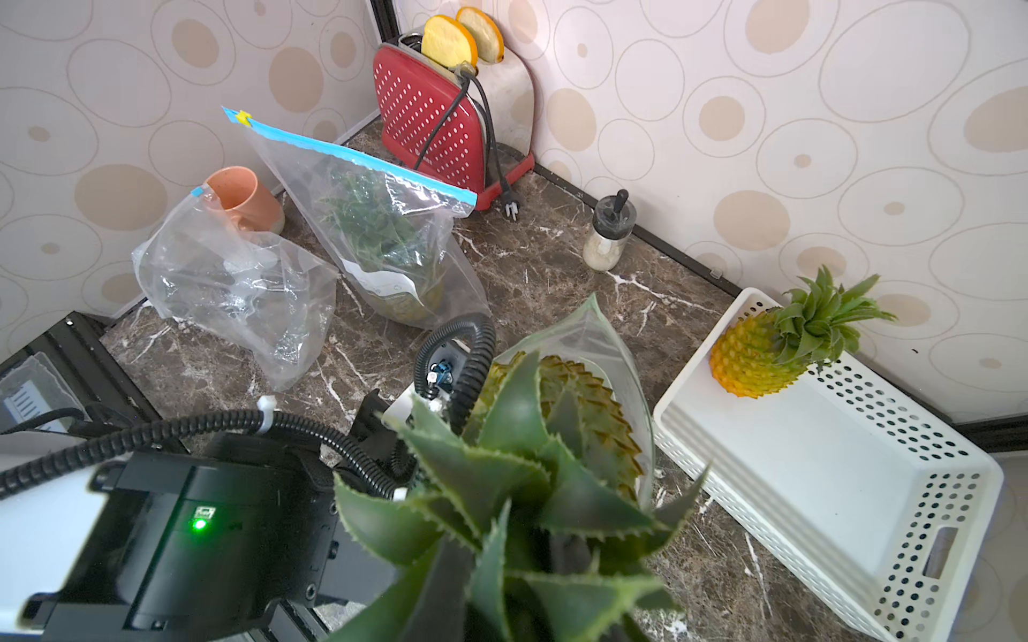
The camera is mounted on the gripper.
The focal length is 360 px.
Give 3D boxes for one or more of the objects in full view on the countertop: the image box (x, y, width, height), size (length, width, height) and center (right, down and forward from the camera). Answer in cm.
1. clear plastic bag: [132, 185, 207, 206]; [28.9, 16.6, 14.0]; [-39.4, -3.9, 53.0] cm
2. glass jar: [583, 189, 54, 83]; [6.0, 5.4, 13.4]; [15.0, -12.7, 58.0] cm

